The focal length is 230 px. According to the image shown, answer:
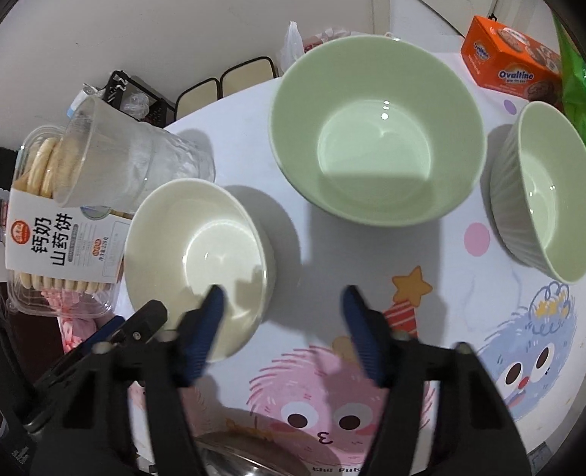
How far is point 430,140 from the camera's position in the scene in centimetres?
13.8

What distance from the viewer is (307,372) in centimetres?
16.2

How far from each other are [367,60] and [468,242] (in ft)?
0.46

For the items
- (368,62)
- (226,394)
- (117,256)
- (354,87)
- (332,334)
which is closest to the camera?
(368,62)

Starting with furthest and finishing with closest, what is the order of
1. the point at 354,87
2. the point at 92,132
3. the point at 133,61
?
1. the point at 133,61
2. the point at 354,87
3. the point at 92,132

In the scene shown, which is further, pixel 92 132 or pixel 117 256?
pixel 117 256

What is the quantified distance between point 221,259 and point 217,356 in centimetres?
8.4

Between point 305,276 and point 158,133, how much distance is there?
0.484 ft

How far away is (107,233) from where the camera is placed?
186 mm

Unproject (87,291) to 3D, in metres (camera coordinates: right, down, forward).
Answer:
(-0.245, 0.068, 0.194)

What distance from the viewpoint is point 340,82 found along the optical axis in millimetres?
127

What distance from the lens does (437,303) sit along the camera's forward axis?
139 millimetres

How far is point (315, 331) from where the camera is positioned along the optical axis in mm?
162

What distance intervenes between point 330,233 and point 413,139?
96mm

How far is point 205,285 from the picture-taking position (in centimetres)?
18.6

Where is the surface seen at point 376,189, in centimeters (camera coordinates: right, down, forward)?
(5.9, -3.3, 15.3)

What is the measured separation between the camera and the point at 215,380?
0.18 metres

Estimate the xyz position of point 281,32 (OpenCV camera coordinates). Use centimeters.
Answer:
(-2.9, -70.1, 56.5)

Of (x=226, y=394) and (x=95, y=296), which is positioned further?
(x=95, y=296)

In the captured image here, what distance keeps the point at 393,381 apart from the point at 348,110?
0.17 metres

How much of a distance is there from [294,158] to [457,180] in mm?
89

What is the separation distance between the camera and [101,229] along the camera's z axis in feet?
0.59
